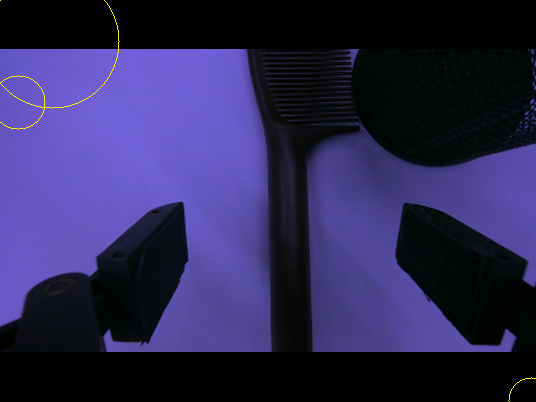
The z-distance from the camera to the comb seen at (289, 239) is 12 centimeters.
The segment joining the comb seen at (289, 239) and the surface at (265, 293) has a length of 4 centimeters.
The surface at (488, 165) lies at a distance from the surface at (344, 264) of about 9 centimeters.
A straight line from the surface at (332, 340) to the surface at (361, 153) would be 9 centimeters long.
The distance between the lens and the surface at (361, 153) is 14 centimeters.
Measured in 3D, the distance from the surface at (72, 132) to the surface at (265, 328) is 15 centimeters.
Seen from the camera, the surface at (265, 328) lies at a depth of 14 centimeters.
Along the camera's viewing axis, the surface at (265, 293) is 14 centimeters out.
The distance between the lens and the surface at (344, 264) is 14 centimeters.
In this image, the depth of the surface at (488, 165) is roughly 13 centimeters.
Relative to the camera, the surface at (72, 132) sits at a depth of 15 centimeters.
